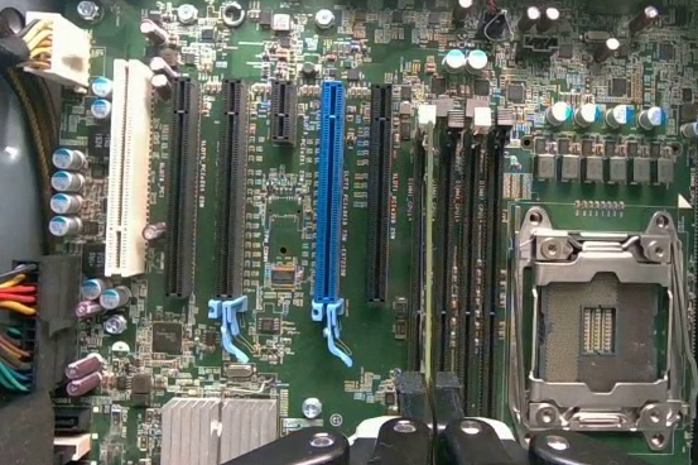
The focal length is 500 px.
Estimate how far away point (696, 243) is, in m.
0.218
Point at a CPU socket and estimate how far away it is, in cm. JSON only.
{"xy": [605, 321], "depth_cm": 21.3}
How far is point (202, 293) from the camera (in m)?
0.210
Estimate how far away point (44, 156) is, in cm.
20.4
